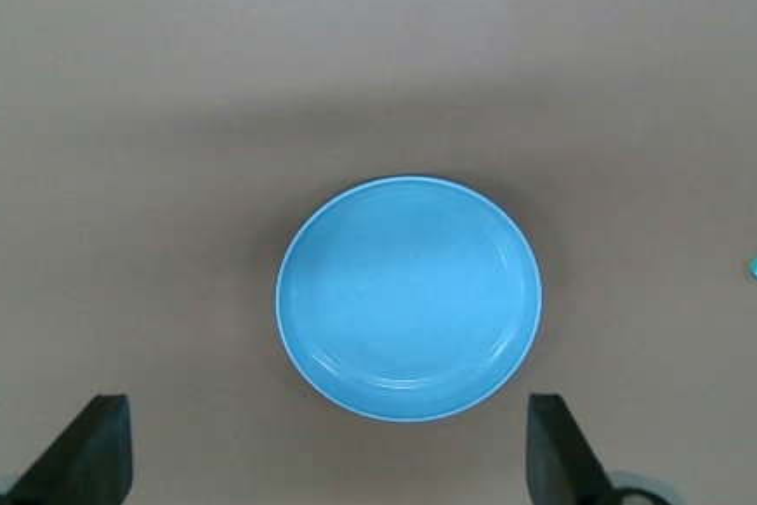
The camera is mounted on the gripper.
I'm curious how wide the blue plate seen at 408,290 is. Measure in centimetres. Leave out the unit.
19.7
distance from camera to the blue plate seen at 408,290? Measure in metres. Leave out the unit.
0.518
